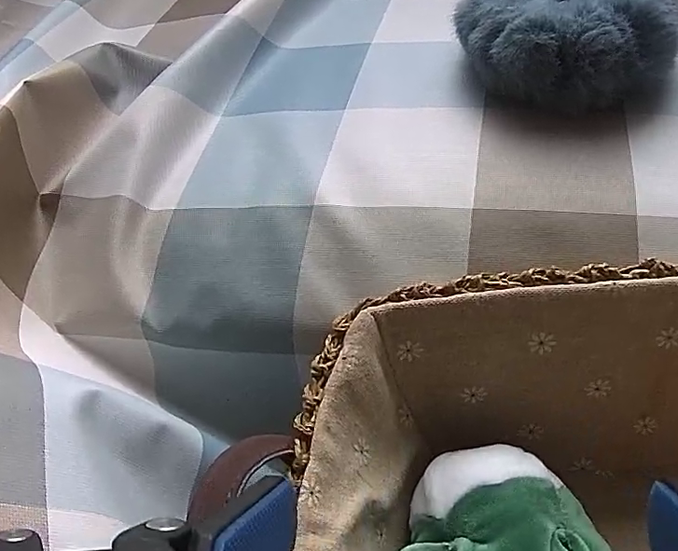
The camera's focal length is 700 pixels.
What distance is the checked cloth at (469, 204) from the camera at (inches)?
10.2 in.

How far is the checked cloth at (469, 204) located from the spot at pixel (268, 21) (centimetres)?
17.8 cm.

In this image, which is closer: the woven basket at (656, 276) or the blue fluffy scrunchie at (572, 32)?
The woven basket.

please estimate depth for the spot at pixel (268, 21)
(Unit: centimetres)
36.4 cm.

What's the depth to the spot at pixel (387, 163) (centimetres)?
28.2 cm.

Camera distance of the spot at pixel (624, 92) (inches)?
10.7 in.

